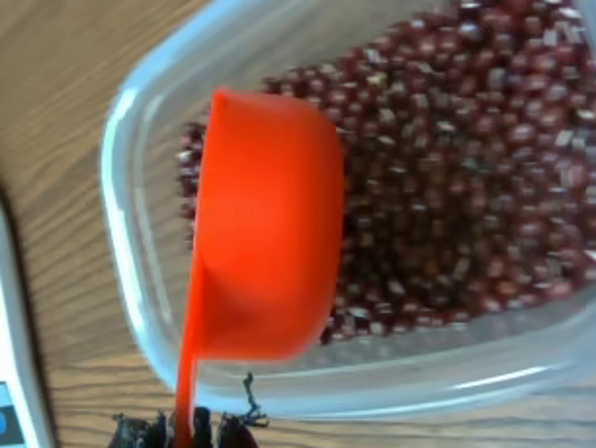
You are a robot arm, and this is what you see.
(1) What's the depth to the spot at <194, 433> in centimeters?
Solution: 8.3 cm
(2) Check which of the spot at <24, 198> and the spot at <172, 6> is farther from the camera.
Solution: the spot at <24, 198>
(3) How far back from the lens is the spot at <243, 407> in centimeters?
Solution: 18.2 cm
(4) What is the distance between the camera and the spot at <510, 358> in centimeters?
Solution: 14.0 cm
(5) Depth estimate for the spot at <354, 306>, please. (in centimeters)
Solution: 20.9 cm
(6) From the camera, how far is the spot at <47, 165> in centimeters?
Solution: 35.8 cm
